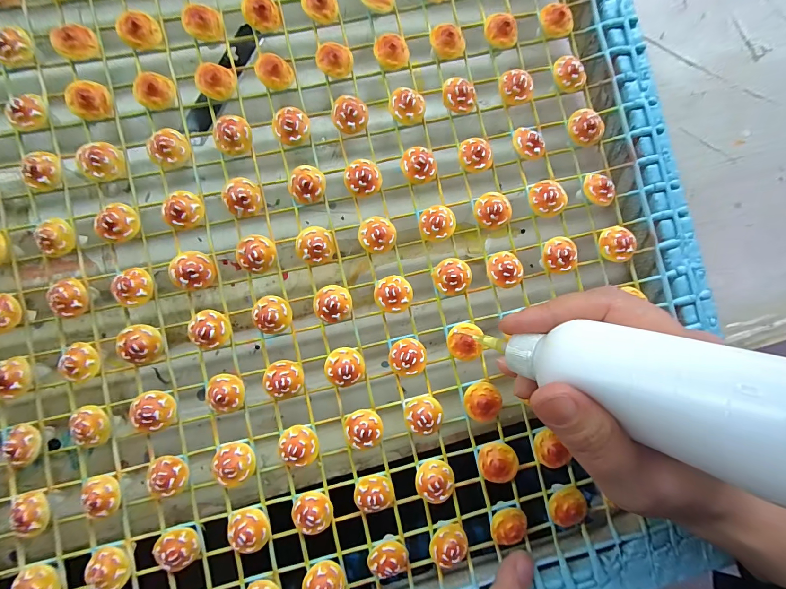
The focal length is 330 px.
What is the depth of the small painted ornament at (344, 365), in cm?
17.2
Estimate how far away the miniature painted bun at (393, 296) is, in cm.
17.5
